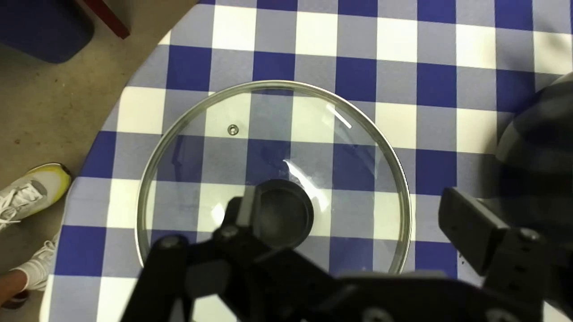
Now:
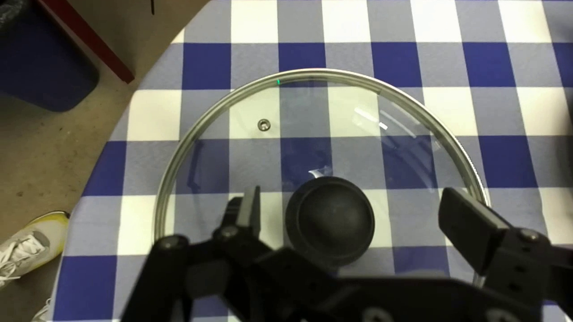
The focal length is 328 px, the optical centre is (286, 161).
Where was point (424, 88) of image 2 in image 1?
[377, 103]
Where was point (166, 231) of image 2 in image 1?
[147, 211]
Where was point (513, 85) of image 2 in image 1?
[454, 106]
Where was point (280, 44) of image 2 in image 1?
[255, 53]
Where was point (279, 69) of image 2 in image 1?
[253, 76]
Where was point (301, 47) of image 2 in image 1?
[274, 57]
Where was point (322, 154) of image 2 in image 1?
[282, 155]
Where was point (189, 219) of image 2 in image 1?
[167, 202]
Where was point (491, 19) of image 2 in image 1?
[446, 42]
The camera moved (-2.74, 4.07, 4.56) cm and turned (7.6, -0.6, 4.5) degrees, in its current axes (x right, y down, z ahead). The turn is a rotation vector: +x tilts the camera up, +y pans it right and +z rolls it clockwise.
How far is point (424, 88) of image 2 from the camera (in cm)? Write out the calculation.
In image 1: (377, 103)
Lens distortion: small
Without the rotation = (377, 103) rotated by (-7.6, 0.6, -4.5) degrees = (376, 140)
Disparity in y = 140 - 88 = 52 px
Pixels from centre = 140 - 161 = -21 px
Depth = (focal length · move down - pixels from centre · move ahead) / disparity = (328 · 4.07 - (-21) · 4.56) / 52 = (1334.96 - (-95.76)) / 52 = 1430.72 / 52 = 27.5 cm
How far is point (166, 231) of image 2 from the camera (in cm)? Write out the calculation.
In image 1: (147, 211)
Lens distortion: small
Without the rotation = (147, 211) rotated by (-7.6, 0.6, -4.5) degrees = (153, 267)
Disparity in y = 267 - 231 = 36 px
Pixels from centre = 267 - 161 = 106 px
Depth = (focal length · move down - pixels from centre · move ahead) / disparity = (328 · 4.07 - 106 · 4.56) / 36 = (1334.96 - 483.36) / 36 = 851.6 / 36 = 23.7 cm
